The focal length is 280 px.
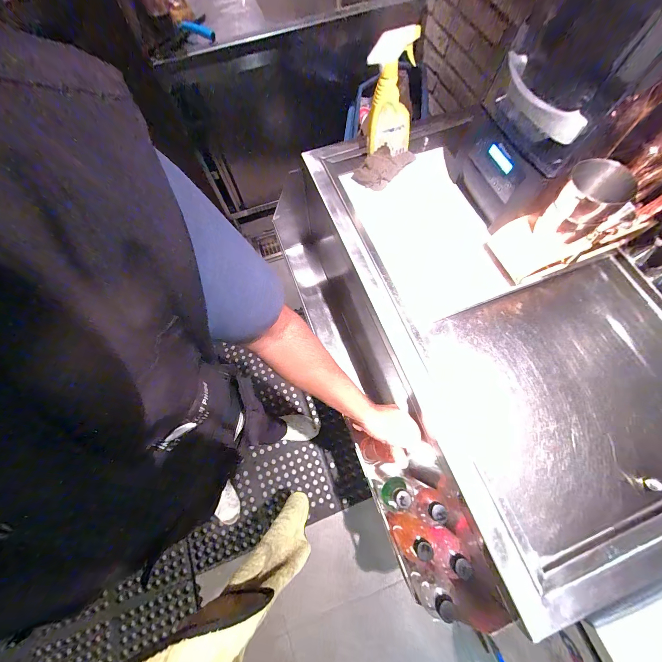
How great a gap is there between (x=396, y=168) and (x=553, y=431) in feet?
2.02

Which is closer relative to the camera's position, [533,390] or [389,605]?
[533,390]

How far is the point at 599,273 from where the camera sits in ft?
1.91

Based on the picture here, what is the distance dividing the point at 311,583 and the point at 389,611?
11.79 inches

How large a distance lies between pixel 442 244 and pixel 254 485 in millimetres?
1145

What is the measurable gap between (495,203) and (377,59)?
336 mm

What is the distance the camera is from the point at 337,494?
3.780 feet

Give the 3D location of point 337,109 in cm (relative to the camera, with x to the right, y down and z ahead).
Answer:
(2.7, -92.7, 118.0)

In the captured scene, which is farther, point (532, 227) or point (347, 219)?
point (347, 219)

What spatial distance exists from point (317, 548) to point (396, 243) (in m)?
1.15

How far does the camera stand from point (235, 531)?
3.628 feet

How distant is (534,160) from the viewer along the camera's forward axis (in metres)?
0.45

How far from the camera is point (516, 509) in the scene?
0.46 m

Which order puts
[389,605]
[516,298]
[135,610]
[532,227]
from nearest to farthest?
1. [135,610]
2. [532,227]
3. [516,298]
4. [389,605]

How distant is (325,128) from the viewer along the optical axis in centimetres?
130.1

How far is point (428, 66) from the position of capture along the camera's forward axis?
96.8 centimetres

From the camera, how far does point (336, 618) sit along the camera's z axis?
1052 millimetres

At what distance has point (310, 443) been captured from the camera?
1.23 meters

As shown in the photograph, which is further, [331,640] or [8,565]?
[331,640]

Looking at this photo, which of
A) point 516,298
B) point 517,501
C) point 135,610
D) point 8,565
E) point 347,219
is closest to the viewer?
point 135,610

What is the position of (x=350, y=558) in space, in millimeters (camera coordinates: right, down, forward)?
(76, 869, 1077)

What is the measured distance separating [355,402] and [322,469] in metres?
0.86

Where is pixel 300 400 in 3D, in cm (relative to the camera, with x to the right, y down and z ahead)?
(-13.7, 31.4, 128.3)
